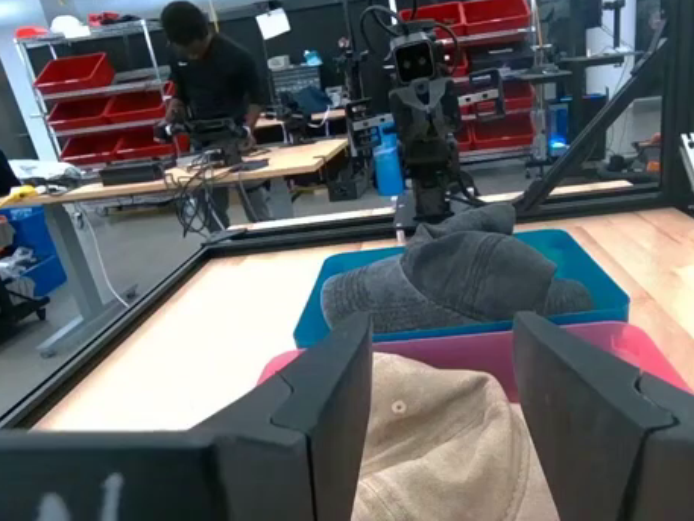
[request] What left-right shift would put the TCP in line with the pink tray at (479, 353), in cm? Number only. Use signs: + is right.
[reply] 4.5
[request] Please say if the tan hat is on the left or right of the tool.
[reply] right
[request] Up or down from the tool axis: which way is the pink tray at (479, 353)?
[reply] down
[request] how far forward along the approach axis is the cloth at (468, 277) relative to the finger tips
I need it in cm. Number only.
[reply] 26.0
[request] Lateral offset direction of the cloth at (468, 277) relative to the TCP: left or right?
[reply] right
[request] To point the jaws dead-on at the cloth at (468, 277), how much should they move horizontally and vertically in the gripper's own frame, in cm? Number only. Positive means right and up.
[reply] (4.2, -9.4)
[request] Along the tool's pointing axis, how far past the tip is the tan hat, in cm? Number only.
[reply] 9.2
